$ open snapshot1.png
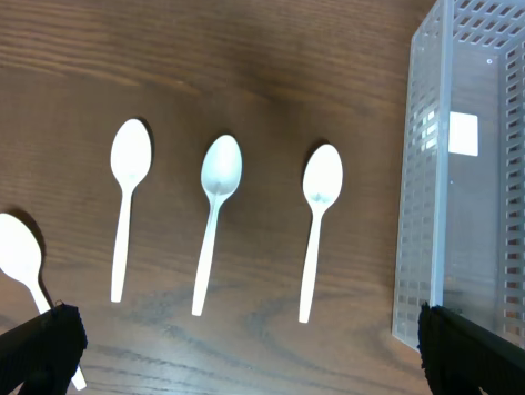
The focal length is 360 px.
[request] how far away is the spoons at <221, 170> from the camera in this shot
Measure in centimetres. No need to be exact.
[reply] 34 cm
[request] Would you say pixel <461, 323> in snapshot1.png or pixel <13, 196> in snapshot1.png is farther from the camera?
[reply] pixel <13, 196> in snapshot1.png
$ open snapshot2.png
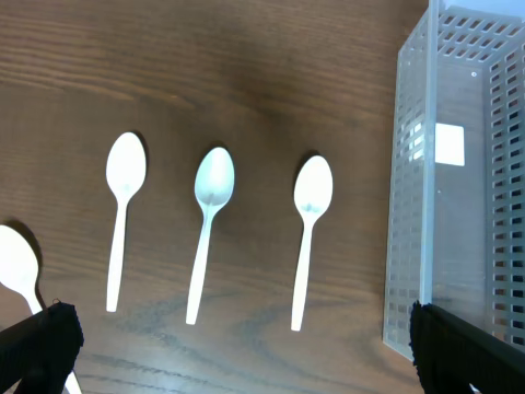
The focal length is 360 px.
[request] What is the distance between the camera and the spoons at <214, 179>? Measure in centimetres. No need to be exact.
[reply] 34 cm
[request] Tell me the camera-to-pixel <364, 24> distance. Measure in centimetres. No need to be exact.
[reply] 41 cm
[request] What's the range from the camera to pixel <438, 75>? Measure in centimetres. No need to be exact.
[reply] 41 cm
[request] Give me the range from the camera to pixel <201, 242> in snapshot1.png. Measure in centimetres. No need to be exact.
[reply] 34 cm
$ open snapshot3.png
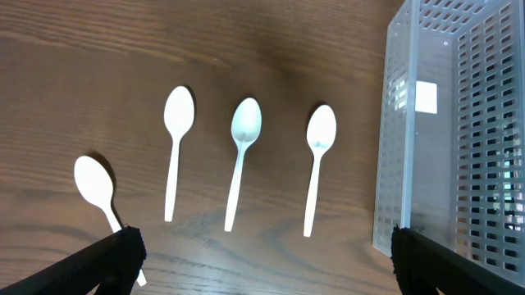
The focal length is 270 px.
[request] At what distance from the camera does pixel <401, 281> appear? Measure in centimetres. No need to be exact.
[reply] 9 cm
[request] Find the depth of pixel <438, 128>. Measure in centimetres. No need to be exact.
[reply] 37 cm
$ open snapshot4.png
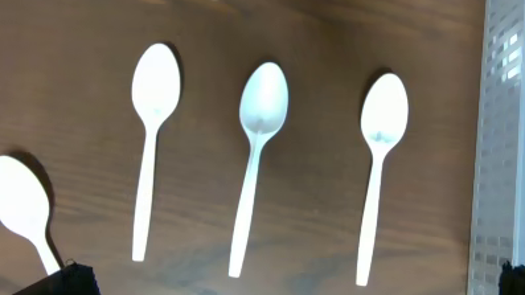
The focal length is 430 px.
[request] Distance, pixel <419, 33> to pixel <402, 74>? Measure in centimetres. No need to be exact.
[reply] 4 cm
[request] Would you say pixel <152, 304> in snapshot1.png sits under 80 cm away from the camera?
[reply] yes
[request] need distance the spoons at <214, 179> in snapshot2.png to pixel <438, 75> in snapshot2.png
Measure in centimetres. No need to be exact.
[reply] 28 cm
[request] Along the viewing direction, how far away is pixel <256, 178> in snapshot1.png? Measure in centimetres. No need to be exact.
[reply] 35 cm
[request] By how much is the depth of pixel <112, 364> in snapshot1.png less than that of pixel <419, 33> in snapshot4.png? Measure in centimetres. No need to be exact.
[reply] 5 cm
